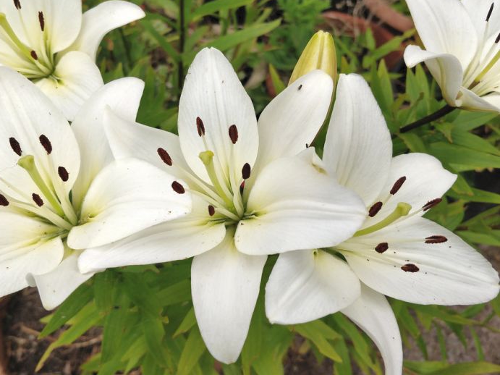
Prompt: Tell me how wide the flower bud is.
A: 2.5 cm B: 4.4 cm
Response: A

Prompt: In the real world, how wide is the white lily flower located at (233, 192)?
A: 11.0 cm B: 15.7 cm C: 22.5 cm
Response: B

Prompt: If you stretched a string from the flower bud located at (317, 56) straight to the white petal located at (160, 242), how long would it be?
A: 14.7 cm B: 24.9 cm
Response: A

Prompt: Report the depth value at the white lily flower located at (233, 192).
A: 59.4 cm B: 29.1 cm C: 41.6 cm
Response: C

